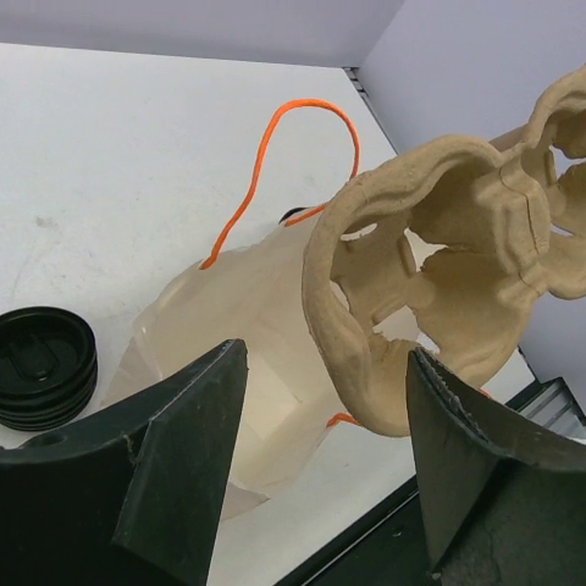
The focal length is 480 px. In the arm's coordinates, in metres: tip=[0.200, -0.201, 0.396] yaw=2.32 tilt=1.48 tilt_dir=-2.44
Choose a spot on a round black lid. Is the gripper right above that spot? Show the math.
Round black lid: at (29, 360)
Where the gripper would land: (324, 353)
Offset right in the picture ~ -0.101 m
Offset up in the picture ~ 0.095 m
Picture right, in the arm's axes = (cos(yaw), sin(yaw)) = (cos(2.32), sin(2.32)) = (-0.681, 0.732)
Picture up, in the arm's axes = (-sin(yaw), cos(yaw)) = (-0.732, -0.681)
Move = offset right * picture right + offset up * picture up = -0.101 * (-0.681, 0.732) + 0.095 * (-0.732, -0.681) = (-0.001, -0.139) m
New position = tip + move = (0.200, -0.201) + (-0.001, -0.139) = (0.199, -0.340) m
Distance to move = sqrt((-0.001)**2 + (-0.139)**2) = 0.139 m
Lined up (within 0.02 m)? 0.139 >= 0.02, so no
